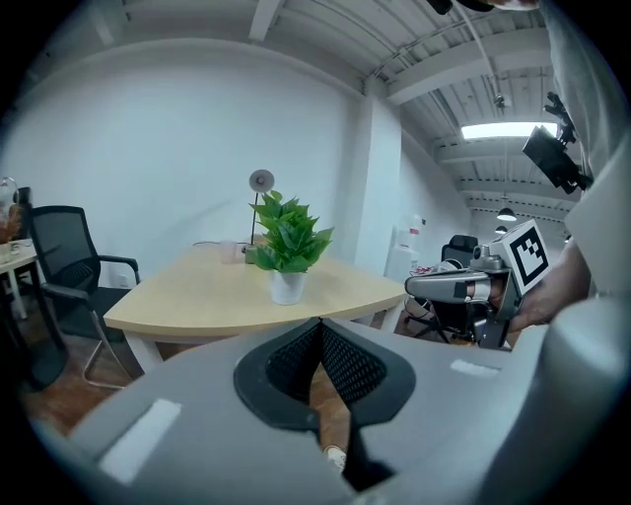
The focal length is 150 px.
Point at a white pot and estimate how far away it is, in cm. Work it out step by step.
Pixel: (288, 286)
Endpoints: (272, 287), (303, 289)
Size in the image = √((303 − 272)² + (289 − 287)²) = 31 px
Physical size ≈ 7.9 cm
Depth = focal length × physical size / size in the image = 150 × 7.9 / 31 = 38.2 cm
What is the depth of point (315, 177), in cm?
124.1
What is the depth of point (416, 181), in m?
1.965
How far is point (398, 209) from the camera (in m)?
1.855
